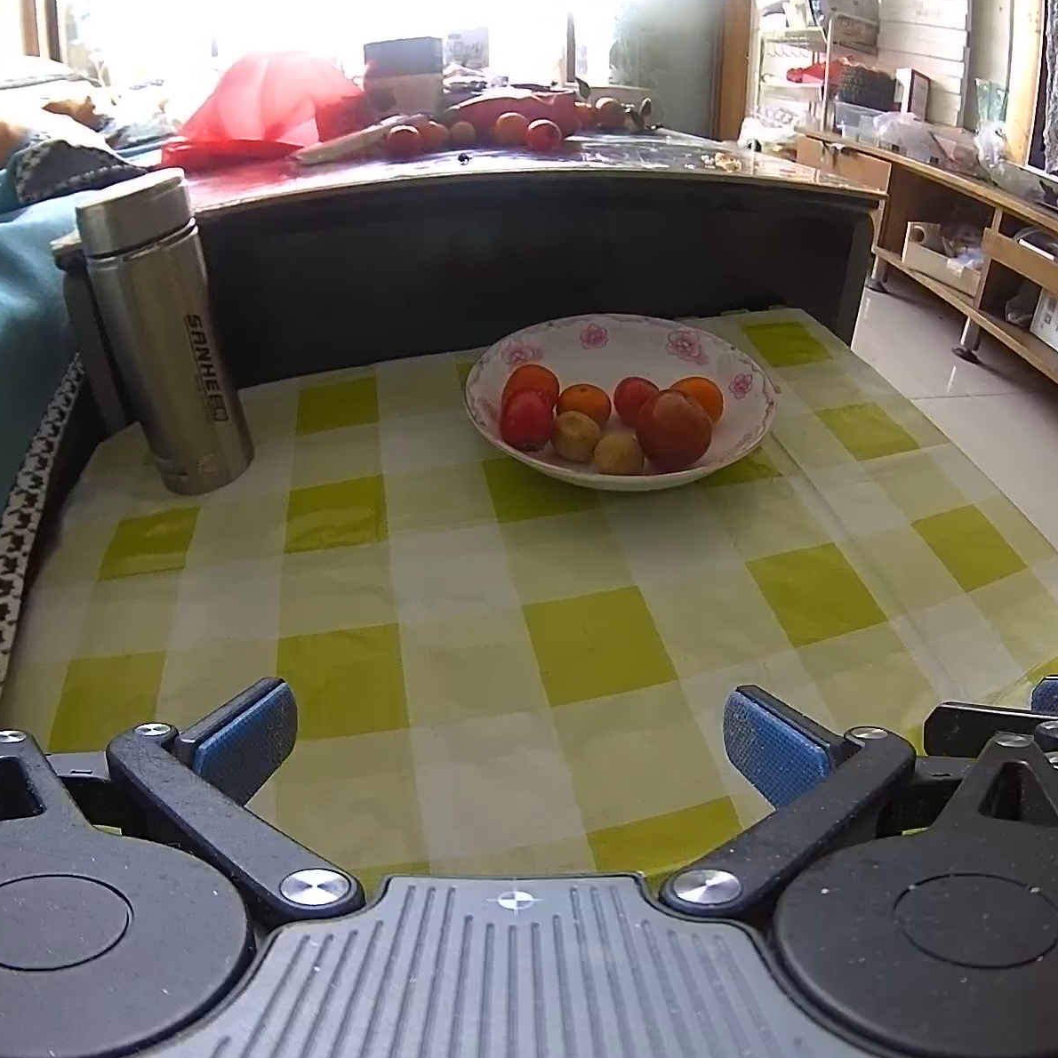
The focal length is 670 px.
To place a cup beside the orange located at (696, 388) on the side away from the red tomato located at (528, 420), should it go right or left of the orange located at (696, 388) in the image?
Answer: right
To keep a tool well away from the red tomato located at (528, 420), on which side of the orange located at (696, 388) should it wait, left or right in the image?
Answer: right
